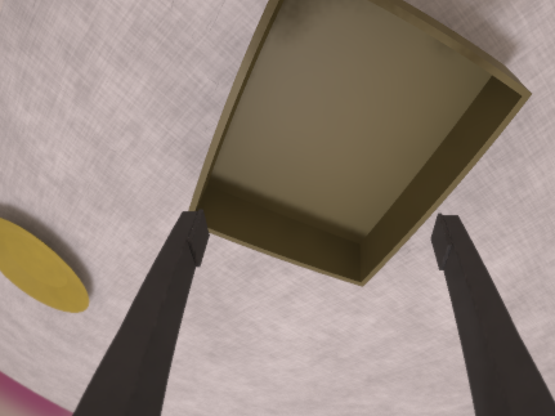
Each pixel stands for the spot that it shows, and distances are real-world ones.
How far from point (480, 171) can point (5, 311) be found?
2.453ft

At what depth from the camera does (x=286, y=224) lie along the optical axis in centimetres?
26.6

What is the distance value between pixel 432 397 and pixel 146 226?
0.50 m

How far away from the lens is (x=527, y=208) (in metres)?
0.24

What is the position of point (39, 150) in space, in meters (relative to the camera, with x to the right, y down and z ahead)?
(-0.203, -0.043, 0.271)

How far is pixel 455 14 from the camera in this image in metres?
0.16

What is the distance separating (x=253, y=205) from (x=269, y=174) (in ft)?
0.10

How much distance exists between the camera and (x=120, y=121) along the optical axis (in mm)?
240

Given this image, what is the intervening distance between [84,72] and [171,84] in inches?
2.64

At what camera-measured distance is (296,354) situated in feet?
1.42

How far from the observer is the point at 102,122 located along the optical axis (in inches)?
9.56

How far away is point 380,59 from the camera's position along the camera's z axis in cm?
18.4

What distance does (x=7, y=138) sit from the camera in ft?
0.88

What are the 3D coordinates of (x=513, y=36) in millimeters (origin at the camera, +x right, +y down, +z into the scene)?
(129, -94, 161)
